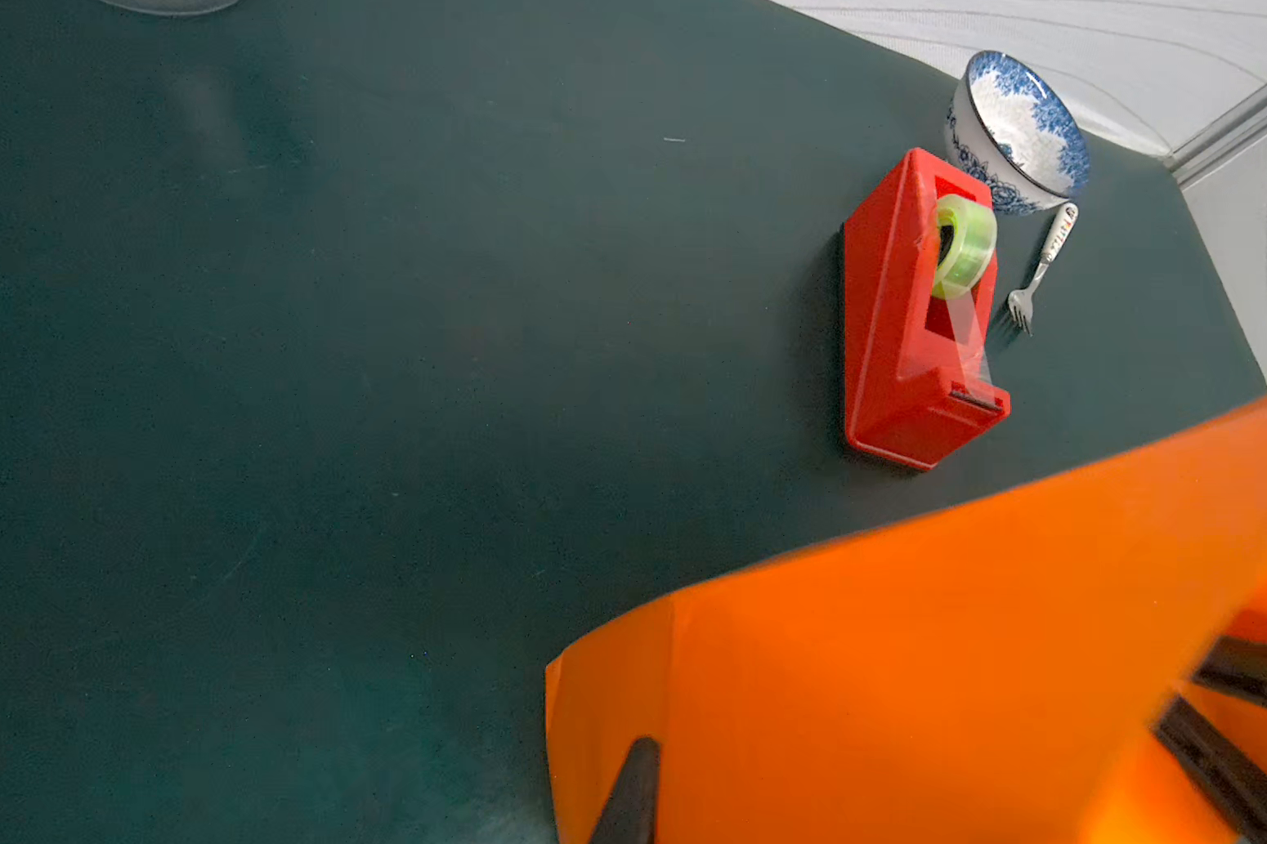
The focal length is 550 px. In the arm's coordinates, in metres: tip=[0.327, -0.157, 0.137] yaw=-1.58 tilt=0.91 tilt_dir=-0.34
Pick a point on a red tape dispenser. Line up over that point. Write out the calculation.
Red tape dispenser: pixel (890, 325)
Spot straight below the gripper: (572, 734)
Error right in the picture ~ 0.150 m
Error up in the picture ~ 0.180 m
Picture right, in the arm's axes = (cos(yaw), sin(yaw)) = (cos(-1.58), sin(-1.58)) = (-0.009, -1.000)
Picture up, in the arm's axes = (-sin(yaw), cos(yaw)) = (1.000, -0.009)
Move = error right * picture right + error up * picture up = 0.150 * (-0.009, -1.000) + 0.180 * (1.000, -0.009) = (0.179, -0.152) m
Goal = tip + move = (0.327, -0.157) + (0.179, -0.152) = (0.506, -0.309) m
Length of the move = sqrt(0.179**2 + (-0.152)**2) = 0.235 m
Lined up before the move (within 0.02 m)? 0.235 >= 0.02, so no
